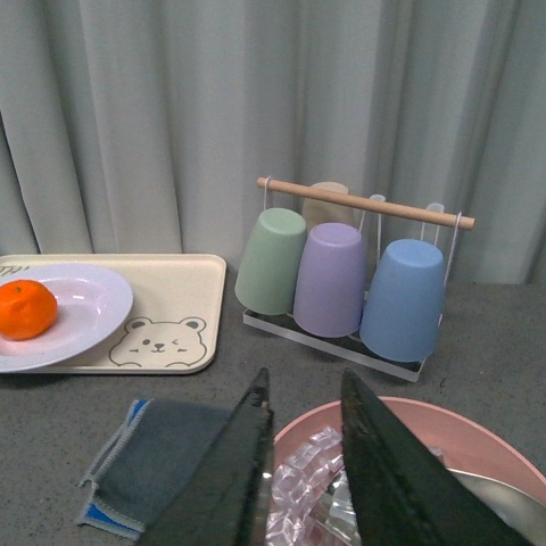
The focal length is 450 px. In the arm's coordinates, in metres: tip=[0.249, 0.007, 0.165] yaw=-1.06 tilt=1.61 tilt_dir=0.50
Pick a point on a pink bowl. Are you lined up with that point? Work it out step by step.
Pink bowl: pixel (530, 484)
Spot straight below the gripper: below the image
Error right in the image ≈ 0.161 m
Error up in the image ≈ 0.113 m
Image right, in the arm's axes = (cos(yaw), sin(yaw)) = (cos(-1.06), sin(-1.06)) = (0.489, -0.872)
Image up, in the arm's axes = (-sin(yaw), cos(yaw)) = (0.872, 0.489)
Move = error right × image right + error up × image up = 0.161 × (0.489, -0.872) + 0.113 × (0.872, 0.489) = (0.177, -0.085) m
Target = tip + move = (0.249, 0.007) + (0.177, -0.085) = (0.426, -0.078) m
Distance to move = √(0.177² + (-0.085)²) = 0.196 m
Lined up (within 0.02 m)? 0.196 ≥ 0.02, so no
